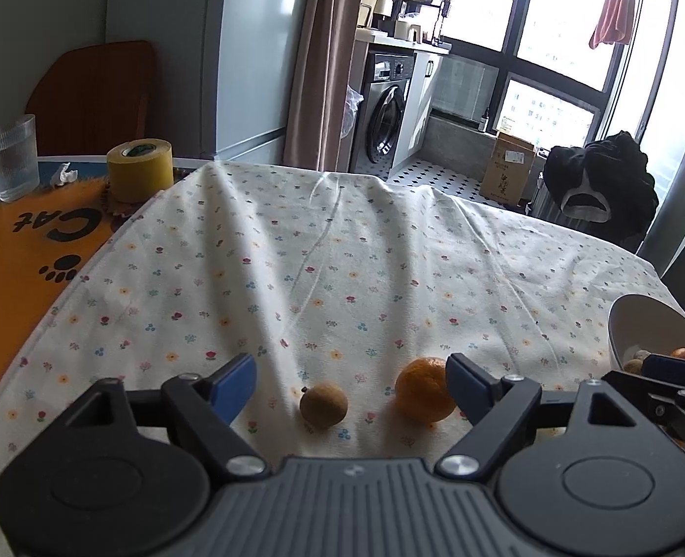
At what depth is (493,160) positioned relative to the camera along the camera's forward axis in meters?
2.209

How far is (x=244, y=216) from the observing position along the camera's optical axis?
0.336 meters

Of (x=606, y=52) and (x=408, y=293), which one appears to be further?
(x=606, y=52)

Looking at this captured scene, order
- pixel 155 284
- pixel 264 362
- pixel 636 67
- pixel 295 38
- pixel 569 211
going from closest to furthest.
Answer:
pixel 264 362, pixel 155 284, pixel 295 38, pixel 569 211, pixel 636 67

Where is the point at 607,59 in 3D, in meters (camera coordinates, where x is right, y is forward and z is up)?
(1.854, 1.713, 1.536)

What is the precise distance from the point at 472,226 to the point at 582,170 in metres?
0.897

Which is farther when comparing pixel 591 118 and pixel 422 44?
pixel 591 118

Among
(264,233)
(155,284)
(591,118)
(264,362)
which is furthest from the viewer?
(591,118)

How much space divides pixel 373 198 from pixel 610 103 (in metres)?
2.528

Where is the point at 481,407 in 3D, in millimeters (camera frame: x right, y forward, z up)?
(43, 104, -41)

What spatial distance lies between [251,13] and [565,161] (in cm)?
104.7

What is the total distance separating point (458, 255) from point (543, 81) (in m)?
2.564

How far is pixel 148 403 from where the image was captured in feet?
0.288

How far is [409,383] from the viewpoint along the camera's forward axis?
0.652 ft

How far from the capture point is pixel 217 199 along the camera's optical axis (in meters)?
0.355

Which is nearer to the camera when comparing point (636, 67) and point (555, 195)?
point (555, 195)

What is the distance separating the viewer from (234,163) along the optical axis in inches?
17.87

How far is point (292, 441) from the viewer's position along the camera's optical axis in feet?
0.601

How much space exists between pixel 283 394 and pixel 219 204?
22.2cm

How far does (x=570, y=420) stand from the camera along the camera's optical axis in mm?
68

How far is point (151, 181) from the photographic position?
1.144ft

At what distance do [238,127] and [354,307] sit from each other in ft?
2.606

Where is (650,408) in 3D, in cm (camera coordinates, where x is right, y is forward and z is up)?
(13.7, 11.2, -5.9)
